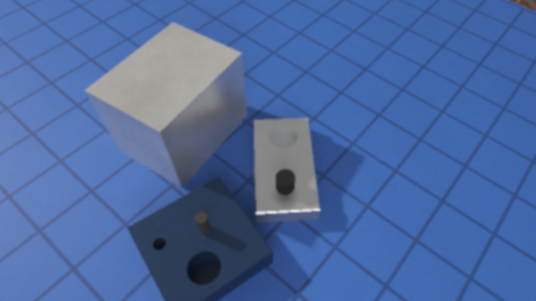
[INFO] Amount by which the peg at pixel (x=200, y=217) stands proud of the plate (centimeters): 1.5
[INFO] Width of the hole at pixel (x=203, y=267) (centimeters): 1.8
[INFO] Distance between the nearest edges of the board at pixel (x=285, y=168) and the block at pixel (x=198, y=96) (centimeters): 1.3
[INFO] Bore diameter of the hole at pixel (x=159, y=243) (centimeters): 0.7
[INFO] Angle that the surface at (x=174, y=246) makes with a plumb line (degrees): 90
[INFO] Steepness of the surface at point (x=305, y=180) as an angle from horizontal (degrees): 0
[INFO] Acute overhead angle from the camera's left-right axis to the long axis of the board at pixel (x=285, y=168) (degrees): 88
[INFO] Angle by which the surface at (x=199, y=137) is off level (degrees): 90
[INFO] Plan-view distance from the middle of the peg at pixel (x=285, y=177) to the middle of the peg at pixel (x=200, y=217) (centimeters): 5.5
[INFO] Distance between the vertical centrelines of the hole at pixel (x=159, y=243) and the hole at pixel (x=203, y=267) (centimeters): 2.9
